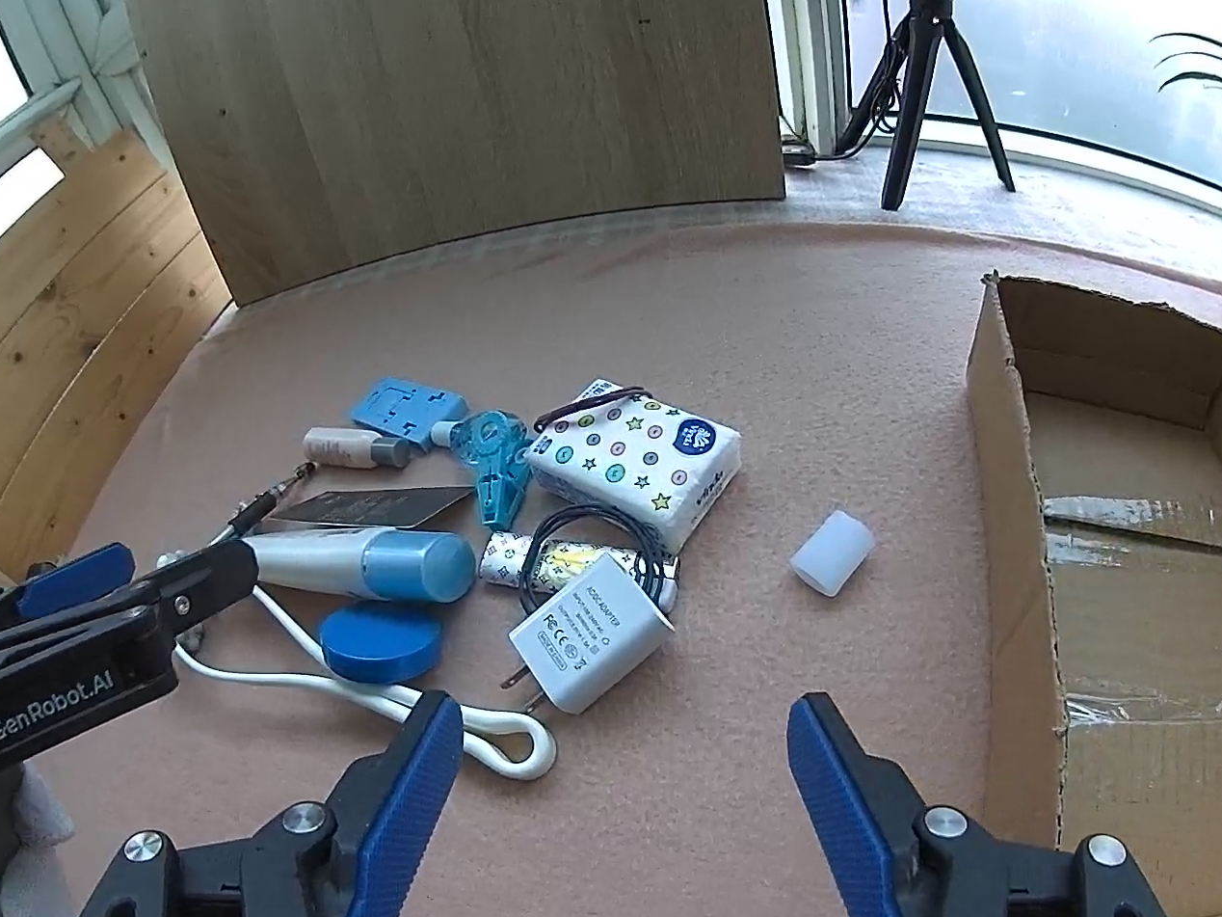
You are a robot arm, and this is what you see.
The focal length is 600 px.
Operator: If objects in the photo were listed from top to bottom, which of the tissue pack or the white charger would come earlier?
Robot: the tissue pack
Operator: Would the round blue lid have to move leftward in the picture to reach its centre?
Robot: no
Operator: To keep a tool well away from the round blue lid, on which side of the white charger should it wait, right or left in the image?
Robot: right
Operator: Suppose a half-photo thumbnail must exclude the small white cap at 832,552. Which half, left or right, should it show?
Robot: left
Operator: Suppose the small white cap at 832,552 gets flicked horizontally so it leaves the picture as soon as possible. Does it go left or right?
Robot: right
